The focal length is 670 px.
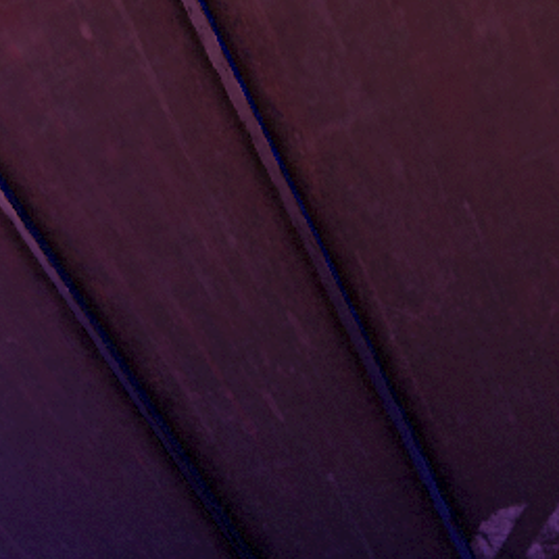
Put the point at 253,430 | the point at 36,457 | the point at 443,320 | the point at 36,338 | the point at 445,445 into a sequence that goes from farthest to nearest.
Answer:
the point at 36,457 > the point at 36,338 > the point at 253,430 > the point at 445,445 > the point at 443,320

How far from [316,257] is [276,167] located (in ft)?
1.46

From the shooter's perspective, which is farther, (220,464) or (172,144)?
(220,464)

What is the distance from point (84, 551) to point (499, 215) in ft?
12.2

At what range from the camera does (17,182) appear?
12.7 feet

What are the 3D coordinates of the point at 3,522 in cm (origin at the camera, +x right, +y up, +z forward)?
(-200, -180, 492)

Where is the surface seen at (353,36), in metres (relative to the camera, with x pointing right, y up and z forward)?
(0.34, 0.98, 3.07)

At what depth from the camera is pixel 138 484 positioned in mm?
4371

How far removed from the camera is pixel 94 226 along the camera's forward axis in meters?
3.81

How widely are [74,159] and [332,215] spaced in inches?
52.9

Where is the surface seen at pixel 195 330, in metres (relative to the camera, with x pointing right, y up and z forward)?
(-0.45, -0.31, 3.82)

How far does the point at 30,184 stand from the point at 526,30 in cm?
253

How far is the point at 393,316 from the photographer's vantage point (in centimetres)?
340

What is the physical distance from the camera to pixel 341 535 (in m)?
3.99

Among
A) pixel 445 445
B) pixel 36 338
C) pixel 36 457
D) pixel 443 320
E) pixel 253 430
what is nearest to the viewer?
pixel 443 320

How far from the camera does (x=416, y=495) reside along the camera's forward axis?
146 inches

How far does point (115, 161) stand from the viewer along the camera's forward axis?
3.64 meters

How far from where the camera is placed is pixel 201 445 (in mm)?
4087

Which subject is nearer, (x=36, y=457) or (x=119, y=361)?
(x=119, y=361)

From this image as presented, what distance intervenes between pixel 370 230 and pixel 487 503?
1.70 m

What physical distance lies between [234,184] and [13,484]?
2801 mm

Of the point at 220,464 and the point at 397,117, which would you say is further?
the point at 220,464

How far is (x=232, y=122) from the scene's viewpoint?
3370mm
